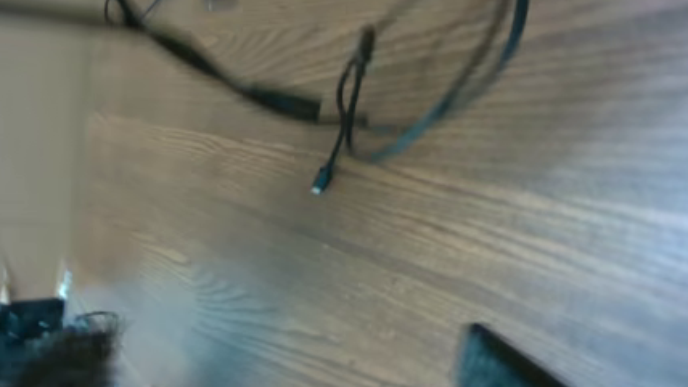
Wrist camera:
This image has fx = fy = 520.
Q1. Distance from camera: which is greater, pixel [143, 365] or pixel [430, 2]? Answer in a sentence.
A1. Pixel [143, 365] is the farther one.

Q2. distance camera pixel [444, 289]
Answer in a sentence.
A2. I'd say 396 millimeters.

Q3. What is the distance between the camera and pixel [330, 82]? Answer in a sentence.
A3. The camera is 482 millimeters from pixel [330, 82].

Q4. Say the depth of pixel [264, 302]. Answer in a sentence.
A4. I'd estimate 547 millimeters.

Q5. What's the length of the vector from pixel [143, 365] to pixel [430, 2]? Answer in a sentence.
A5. That's roughly 635 millimeters.

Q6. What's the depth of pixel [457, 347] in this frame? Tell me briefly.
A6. Roughly 388 millimeters from the viewpoint.

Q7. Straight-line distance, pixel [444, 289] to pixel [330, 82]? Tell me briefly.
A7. Roughly 212 millimeters.

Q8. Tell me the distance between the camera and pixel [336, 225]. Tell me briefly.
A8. Looks like 473 millimeters.

